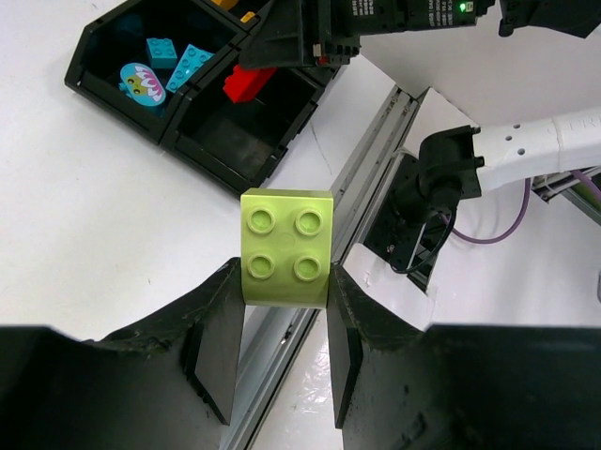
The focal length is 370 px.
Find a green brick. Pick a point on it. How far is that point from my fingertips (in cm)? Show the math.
Where the fingertips would meet: pixel (285, 269), depth ≈ 14.9 cm
Green brick: pixel (286, 224), depth ≈ 12.7 cm
Ahead = object depth − fingertip depth = 12.7 − 14.9 = -2.2 cm
Right of the fingertips ≈ 0.1 cm
Down from the fingertips ≈ -1.8 cm
Total distance = √(ahead² + right² + down²) = √((-2.2)² + 0.1² + (-1.8)²) = 2.8 cm
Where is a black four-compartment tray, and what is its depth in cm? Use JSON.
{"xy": [235, 141], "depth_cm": 48.8}
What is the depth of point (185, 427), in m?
0.075
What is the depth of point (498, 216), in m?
0.650
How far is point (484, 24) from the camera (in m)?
0.591
